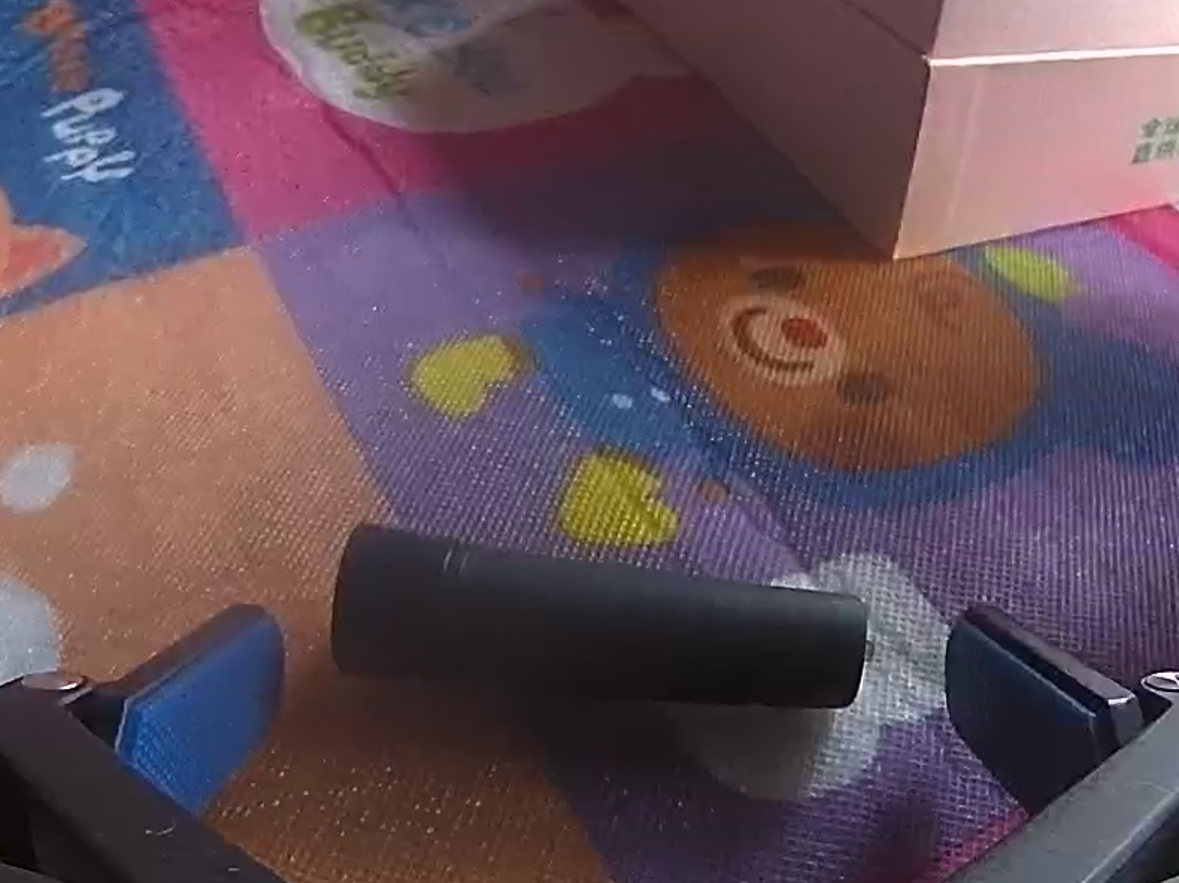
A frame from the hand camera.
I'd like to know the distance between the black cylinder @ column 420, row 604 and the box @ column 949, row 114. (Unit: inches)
6.2 in

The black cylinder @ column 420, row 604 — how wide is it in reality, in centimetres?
1.8 cm

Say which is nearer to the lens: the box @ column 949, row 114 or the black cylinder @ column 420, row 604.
The black cylinder

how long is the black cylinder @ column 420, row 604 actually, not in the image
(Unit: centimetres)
7.5 cm

